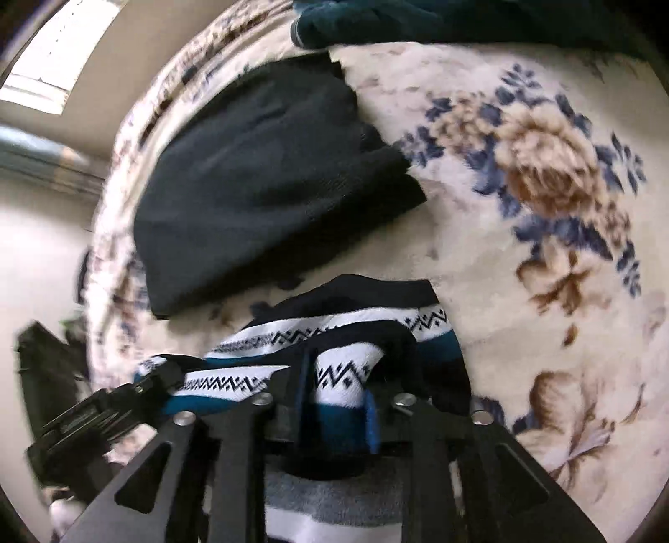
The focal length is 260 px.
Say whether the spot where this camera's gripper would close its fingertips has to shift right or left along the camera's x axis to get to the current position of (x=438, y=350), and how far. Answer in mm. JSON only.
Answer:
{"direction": "right", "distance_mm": 64}

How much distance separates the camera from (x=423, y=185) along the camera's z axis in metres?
0.178

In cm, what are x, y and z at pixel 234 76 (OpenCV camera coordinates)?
(-17.1, -37.0, 31.4)

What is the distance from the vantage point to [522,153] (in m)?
0.141

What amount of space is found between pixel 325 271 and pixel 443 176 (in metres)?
0.121

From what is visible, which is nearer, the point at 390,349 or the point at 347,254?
the point at 390,349

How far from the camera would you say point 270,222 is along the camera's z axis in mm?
186

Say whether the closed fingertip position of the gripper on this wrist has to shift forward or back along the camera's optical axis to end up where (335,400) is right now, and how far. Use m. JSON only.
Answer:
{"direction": "back", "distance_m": 0.040}

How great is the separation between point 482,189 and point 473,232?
36mm

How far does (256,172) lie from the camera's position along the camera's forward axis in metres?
0.199

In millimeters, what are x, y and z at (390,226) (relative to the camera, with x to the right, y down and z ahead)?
(43, -46, 187)

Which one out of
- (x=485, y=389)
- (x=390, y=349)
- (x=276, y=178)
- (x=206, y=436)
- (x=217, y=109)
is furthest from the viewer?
(x=217, y=109)

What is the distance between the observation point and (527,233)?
0.141 meters

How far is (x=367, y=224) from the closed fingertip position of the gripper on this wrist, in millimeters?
100

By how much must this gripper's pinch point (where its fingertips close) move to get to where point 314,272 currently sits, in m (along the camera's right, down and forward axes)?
(-0.016, -0.048, 0.081)

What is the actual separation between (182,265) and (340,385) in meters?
0.212

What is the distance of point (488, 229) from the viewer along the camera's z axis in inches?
6.10

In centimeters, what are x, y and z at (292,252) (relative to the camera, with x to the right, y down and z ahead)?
(-3.1, -2.7, 19.3)

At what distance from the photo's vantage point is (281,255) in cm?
19.4

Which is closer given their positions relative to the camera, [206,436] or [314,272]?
[206,436]

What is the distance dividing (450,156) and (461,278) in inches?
3.81

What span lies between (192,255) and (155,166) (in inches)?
7.60

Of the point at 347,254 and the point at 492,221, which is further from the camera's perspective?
the point at 347,254

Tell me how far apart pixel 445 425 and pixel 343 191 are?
14.4 centimetres

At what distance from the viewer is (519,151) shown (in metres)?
0.142

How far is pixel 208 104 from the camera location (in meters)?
0.241

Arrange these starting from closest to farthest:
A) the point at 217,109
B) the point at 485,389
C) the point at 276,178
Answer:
the point at 485,389, the point at 276,178, the point at 217,109
